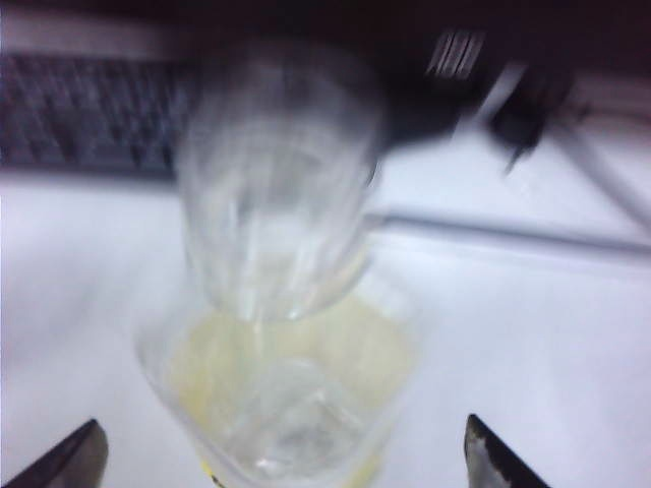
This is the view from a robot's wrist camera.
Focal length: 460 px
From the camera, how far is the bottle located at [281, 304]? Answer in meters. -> 0.255 meters
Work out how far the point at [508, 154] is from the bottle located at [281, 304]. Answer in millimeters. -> 192 millimeters
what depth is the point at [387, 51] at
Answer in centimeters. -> 24.3 centimeters
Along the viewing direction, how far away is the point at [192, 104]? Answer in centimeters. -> 32.2 centimeters
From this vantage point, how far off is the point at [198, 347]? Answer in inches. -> 9.4 inches
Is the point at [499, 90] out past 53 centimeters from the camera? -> No
